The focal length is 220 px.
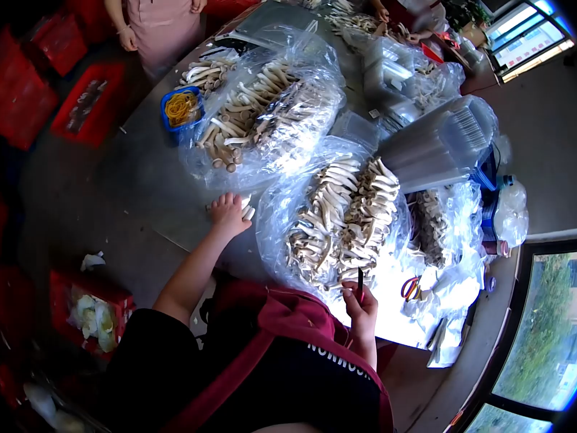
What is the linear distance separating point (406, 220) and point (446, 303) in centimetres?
44.8

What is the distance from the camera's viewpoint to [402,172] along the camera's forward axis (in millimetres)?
669

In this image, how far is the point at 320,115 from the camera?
0.56 meters

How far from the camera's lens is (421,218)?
2.391 feet

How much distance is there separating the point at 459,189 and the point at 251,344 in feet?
2.69

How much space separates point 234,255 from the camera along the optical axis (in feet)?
1.97

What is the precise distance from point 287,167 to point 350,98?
17.53 inches

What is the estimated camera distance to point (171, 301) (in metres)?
0.33

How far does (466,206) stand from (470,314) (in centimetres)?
71.4

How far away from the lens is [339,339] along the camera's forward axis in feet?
1.64

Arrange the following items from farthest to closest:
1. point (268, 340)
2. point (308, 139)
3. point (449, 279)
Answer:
point (449, 279) > point (308, 139) > point (268, 340)

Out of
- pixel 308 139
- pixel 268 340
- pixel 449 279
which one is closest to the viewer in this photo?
pixel 268 340

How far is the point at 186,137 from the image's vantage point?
533 mm

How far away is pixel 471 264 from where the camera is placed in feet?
2.51

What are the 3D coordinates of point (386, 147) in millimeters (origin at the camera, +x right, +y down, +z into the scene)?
(327, -229, 659)

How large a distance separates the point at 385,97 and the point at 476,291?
939 millimetres

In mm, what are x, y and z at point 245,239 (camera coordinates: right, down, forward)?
(-120, 64, 605)

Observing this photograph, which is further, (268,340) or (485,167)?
(485,167)

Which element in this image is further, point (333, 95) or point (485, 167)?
point (485, 167)

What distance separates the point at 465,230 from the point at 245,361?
0.86 meters

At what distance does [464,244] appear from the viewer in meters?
0.64

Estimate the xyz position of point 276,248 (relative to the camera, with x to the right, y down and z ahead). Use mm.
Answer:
(-32, 85, 583)

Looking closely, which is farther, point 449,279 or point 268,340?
point 449,279
